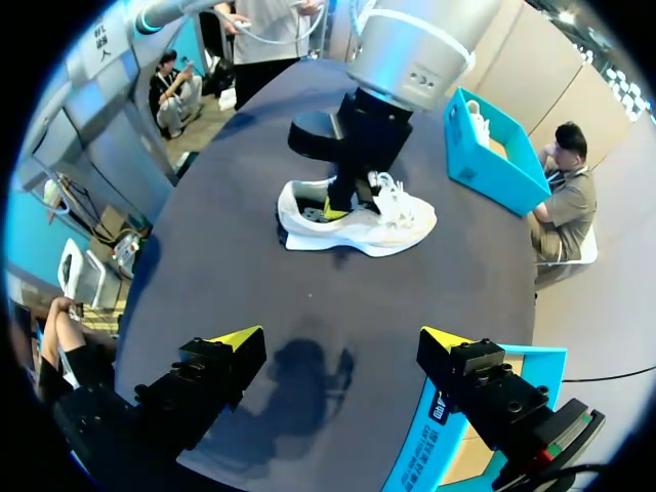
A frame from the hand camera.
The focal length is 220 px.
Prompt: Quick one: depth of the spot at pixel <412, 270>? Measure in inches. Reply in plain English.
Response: Along the camera's viewing axis, the spot at pixel <412, 270> is 16 inches out.

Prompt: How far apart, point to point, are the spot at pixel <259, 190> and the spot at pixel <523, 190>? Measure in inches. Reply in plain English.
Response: The 3D distance between the spot at pixel <259, 190> and the spot at pixel <523, 190> comes to 26 inches.

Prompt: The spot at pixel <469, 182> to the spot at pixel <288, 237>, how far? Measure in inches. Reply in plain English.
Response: The spot at pixel <469, 182> and the spot at pixel <288, 237> are 19 inches apart.

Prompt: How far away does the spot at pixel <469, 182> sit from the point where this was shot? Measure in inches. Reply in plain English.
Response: The depth of the spot at pixel <469, 182> is 19 inches.

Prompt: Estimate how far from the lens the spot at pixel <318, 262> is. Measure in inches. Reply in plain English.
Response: The estimated depth of the spot at pixel <318, 262> from the camera is 15 inches.

